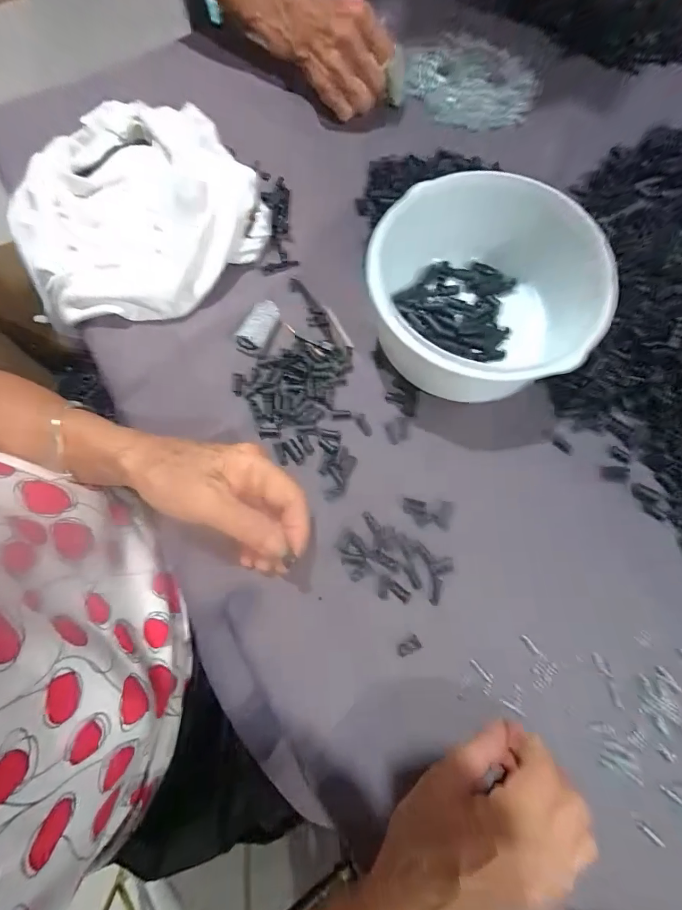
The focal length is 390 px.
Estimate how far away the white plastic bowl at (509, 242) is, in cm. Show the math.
Opposite edges: (365, 283), (619, 283)
True span ~ 19.3 cm
Span in the image = 619 - 365 = 254 px
Depth = focal length * true span / span in the image = 390 * 19.3 / 254 = 29.6 cm
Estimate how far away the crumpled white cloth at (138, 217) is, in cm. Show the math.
Opposite edges: (6, 217), (270, 217)
True span ~ 23.5 cm
Span in the image = 270 - 6 = 264 px
Depth = focal length * true span / span in the image = 390 * 23.5 / 264 = 34.7 cm
